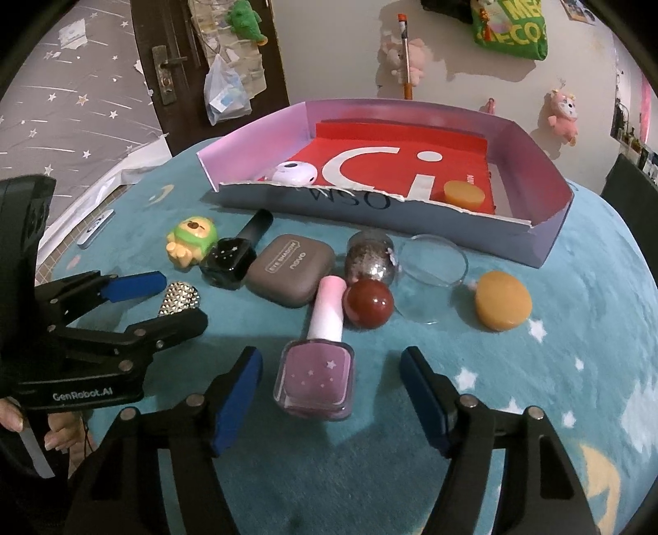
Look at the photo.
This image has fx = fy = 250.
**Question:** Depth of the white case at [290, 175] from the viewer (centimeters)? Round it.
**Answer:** 22 cm

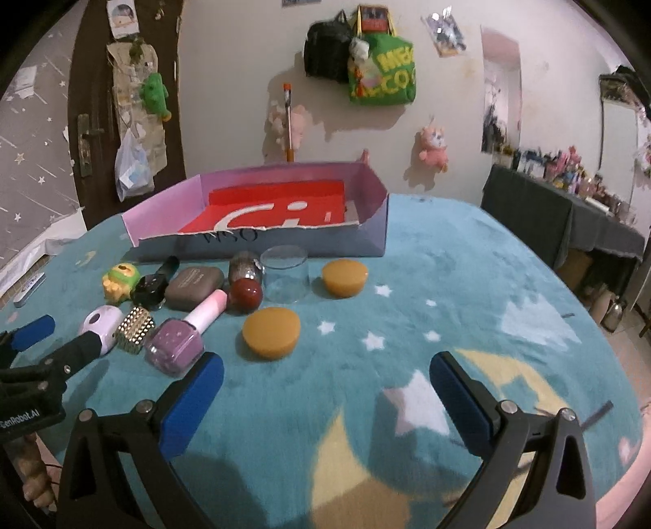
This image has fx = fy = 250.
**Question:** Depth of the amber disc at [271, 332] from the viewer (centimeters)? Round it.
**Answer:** 15 cm

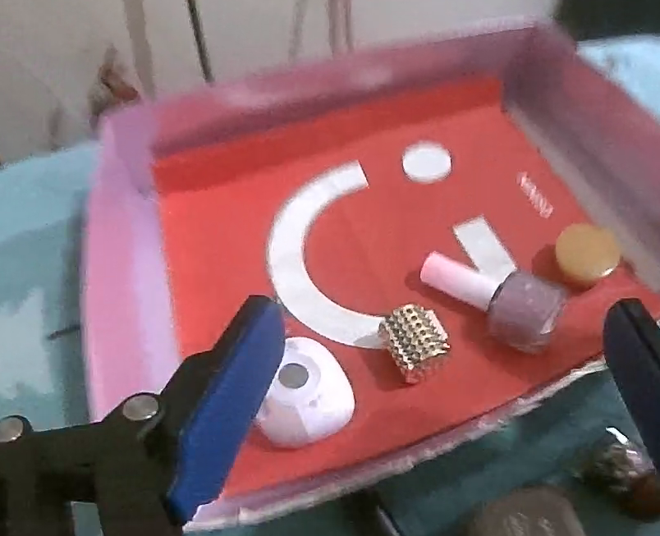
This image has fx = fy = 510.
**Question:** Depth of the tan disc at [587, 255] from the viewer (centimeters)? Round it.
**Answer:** 25 cm

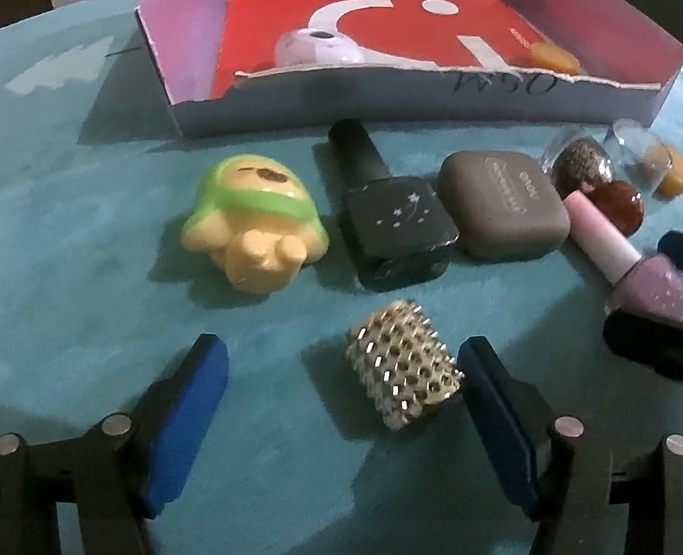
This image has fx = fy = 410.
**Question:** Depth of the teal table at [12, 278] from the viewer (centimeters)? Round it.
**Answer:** 13 cm

